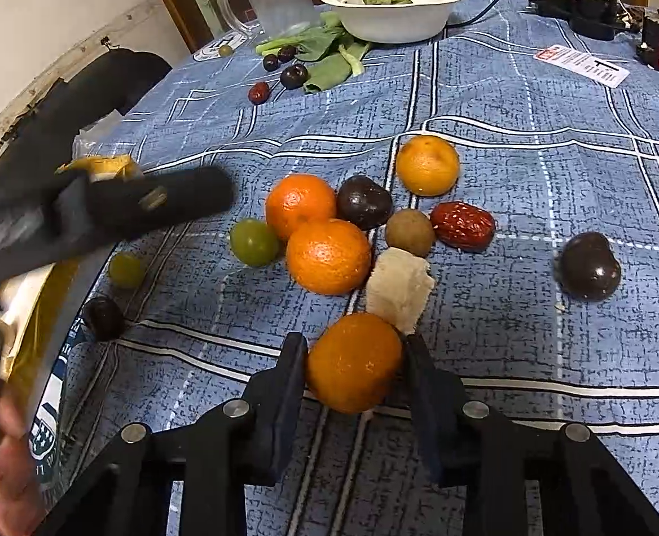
I need to know: is the dark plum seen at (588,267) nearer the camera than the red date seen at (462,226) is? Yes or no?
yes
how much further is the white bowl seen at (394,13) than the blue checked tablecloth seen at (639,213) from the cam
12.5 centimeters
Looking at this photo, would you say the spot at (366,117) is nearer to the camera than the pale chunk seen at (402,284)? Yes or no?
no
Compared with the spot at (481,279), is the spot at (198,98) farther from the camera? Yes or no?
yes
Length of the straight line joining the blue checked tablecloth seen at (639,213) and the pale chunk seen at (402,284)?
13.5 centimeters
In the actual world, the spot at (176,381) is how far from the white bowl seen at (394,13)?
32.7 centimeters
